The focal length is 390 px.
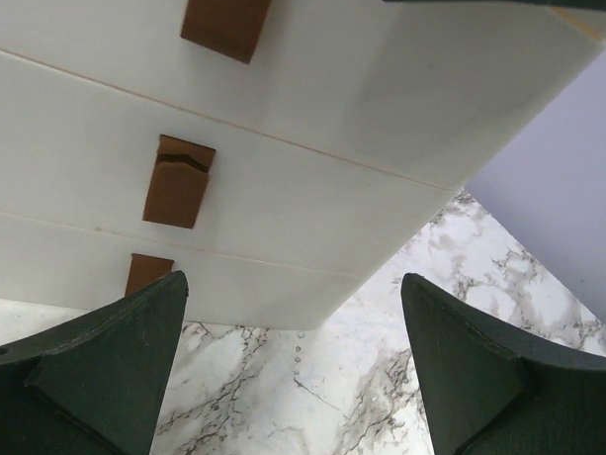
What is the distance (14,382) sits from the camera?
0.063 meters

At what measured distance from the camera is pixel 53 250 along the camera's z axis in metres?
0.183

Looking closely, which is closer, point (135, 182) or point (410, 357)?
point (135, 182)

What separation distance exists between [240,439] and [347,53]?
0.677ft

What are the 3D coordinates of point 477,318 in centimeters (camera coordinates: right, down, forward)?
(4.5, 2.3, 9.8)

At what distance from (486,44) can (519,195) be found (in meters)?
0.468

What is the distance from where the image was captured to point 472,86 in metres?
0.134

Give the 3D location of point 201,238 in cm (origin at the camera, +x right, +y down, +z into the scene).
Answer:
(-4.8, 0.5, 18.5)

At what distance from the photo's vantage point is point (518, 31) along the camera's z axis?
4.71 inches

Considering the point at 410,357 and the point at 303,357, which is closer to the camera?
the point at 303,357

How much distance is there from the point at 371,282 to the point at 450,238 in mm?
155

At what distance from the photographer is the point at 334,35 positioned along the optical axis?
0.116m

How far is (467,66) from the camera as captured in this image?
0.128 meters

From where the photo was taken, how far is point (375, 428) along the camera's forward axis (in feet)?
0.846

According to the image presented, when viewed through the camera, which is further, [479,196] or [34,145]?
[479,196]

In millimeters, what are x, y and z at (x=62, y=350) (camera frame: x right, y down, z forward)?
(-48, 24, 76)

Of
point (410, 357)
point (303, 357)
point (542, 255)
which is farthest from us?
point (542, 255)

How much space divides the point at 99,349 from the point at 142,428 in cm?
3.8

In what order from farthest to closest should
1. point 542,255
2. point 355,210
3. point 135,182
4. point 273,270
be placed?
point 542,255
point 273,270
point 355,210
point 135,182

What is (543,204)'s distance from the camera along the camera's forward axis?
1.670 ft

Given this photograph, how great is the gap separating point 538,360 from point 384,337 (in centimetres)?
25.4

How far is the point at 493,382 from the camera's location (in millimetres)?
74

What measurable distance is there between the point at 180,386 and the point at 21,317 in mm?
93
